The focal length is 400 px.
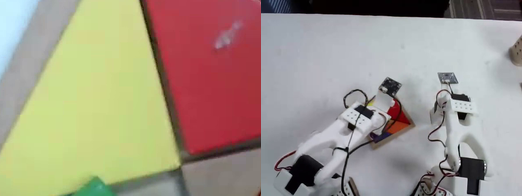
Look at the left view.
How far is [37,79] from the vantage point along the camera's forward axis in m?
0.13

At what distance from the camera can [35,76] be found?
0.13 metres

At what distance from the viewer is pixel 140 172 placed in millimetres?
124

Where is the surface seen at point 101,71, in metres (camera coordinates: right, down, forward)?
(-0.008, -0.008, 0.125)

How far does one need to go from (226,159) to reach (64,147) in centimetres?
5.1

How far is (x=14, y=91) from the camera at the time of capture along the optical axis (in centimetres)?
12.9

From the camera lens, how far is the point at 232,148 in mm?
122

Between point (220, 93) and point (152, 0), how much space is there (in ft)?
0.11

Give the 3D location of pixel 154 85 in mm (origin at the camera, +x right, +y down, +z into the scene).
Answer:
(7, -4, 122)

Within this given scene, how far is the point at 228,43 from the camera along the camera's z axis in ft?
0.39

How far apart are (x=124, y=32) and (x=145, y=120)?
0.088 feet

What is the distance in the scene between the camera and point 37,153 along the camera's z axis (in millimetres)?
129

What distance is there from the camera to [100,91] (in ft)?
0.41

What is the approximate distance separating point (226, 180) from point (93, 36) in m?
0.06

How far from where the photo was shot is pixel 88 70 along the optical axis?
0.410 feet

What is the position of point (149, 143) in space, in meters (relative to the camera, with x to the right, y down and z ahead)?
(0.006, 0.014, 0.123)

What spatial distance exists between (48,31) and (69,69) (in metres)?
0.01

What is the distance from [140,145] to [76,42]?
0.04 meters
